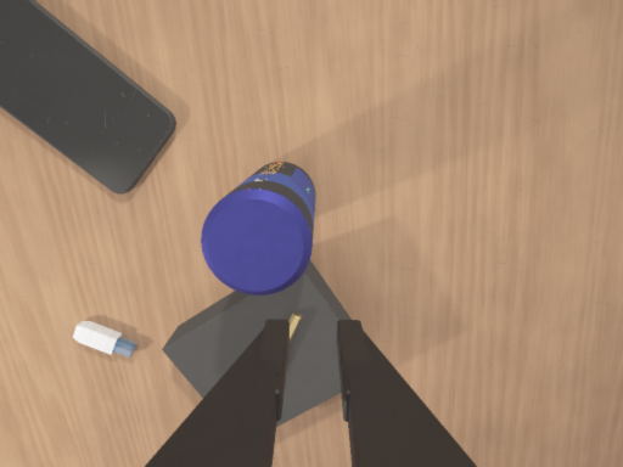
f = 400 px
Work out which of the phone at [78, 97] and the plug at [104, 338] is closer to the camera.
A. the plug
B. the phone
B. the phone
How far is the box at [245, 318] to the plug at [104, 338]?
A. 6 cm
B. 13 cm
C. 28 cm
B. 13 cm
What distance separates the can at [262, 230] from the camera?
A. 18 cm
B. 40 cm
A. 18 cm
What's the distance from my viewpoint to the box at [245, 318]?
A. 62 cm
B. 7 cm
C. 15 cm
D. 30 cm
D. 30 cm
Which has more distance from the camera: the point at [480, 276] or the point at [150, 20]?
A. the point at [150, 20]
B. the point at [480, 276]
B. the point at [480, 276]
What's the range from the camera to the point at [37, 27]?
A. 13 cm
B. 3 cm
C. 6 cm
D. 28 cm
D. 28 cm
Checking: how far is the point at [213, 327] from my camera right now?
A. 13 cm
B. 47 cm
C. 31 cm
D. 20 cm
C. 31 cm
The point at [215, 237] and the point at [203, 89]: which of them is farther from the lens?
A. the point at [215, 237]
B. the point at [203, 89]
B. the point at [203, 89]
